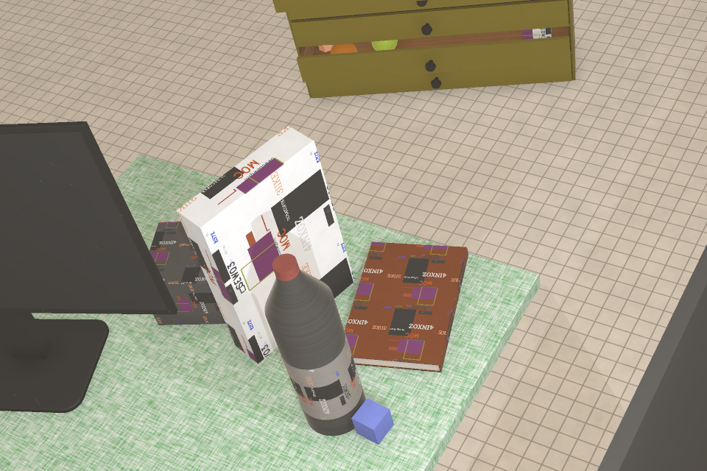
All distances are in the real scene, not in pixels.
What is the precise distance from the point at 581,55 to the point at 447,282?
1.505m

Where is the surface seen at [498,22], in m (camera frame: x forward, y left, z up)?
(2.763, -0.364, 0.536)

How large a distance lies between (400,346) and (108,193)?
0.472 meters

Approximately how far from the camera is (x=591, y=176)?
2636 millimetres

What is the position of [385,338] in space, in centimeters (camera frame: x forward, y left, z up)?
(157.9, -4.6, -14.8)

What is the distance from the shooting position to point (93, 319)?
68.45 inches

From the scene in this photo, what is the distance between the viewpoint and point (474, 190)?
267.8 centimetres

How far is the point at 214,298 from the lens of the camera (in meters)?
1.634

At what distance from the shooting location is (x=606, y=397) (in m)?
2.211

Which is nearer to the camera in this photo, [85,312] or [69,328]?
[85,312]

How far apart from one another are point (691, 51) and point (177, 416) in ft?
6.165

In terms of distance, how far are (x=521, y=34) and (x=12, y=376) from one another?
5.659 ft

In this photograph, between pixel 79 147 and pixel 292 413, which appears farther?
pixel 292 413

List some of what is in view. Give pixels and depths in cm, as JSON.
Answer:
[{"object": "box", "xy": [264, 228], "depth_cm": 148.8}, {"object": "book", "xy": [406, 305], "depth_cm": 161.3}]

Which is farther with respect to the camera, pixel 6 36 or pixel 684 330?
pixel 6 36

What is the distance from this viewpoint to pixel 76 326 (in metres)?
1.721

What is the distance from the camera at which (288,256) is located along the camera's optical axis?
131.7 centimetres

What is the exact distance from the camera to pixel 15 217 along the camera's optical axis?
142.1 cm
